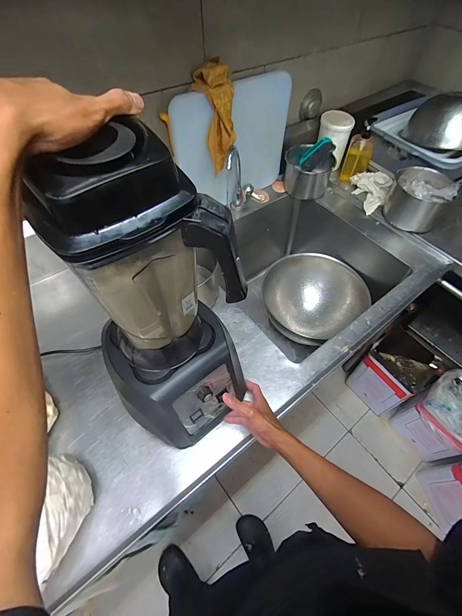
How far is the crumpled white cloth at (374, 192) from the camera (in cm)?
105.4
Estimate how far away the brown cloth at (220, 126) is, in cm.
77.5
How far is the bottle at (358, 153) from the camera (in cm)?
106.9
